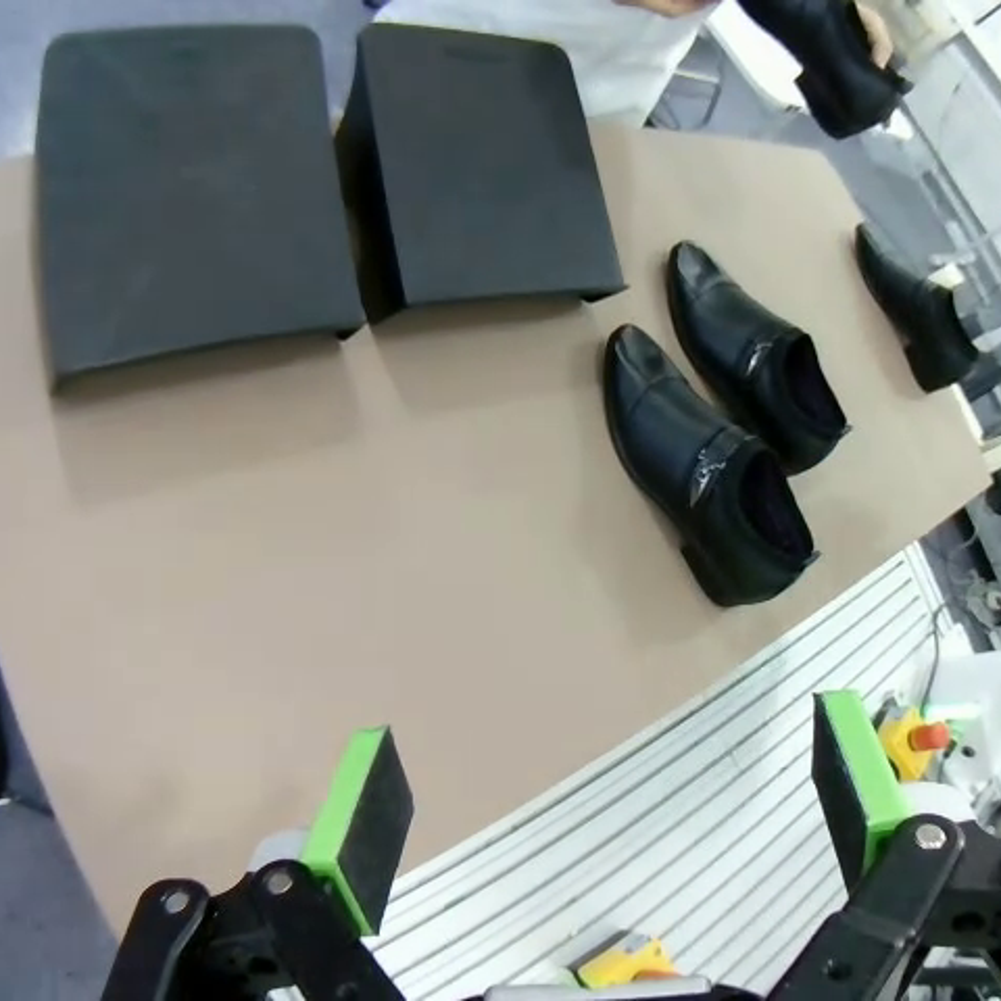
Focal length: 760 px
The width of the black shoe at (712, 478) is 98 mm.
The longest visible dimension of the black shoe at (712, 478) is 268 mm.
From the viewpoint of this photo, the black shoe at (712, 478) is 607 mm away.
